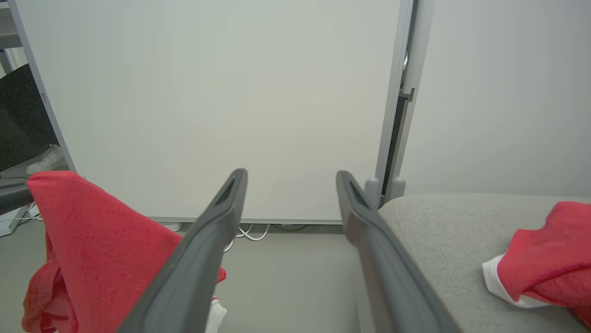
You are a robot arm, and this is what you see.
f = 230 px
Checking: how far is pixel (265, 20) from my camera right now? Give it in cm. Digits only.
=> 52.7
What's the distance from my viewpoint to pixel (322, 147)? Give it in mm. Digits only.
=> 656
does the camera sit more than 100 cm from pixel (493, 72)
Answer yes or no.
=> no
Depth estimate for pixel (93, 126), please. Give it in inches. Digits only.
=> 25.9
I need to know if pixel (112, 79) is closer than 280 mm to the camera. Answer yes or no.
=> no
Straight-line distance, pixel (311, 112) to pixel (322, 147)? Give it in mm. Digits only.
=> 105
